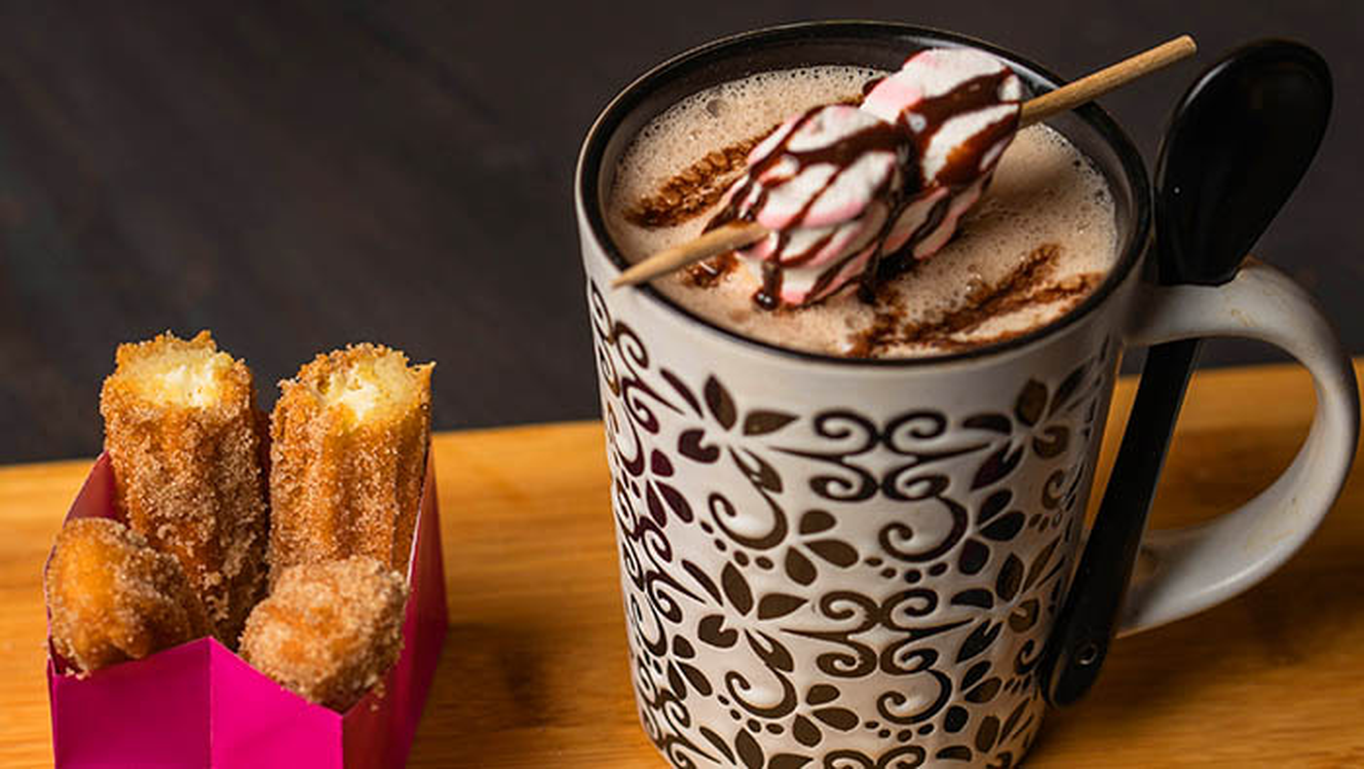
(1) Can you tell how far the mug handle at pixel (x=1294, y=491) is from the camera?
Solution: Roughly 45.7cm.
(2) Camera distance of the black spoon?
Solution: Roughly 41.6cm.
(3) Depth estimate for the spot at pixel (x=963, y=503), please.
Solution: Roughly 41.3cm.
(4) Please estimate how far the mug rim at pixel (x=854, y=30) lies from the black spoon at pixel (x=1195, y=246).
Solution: Roughly 7.4cm.
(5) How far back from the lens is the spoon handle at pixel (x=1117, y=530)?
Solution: Roughly 45.5cm.
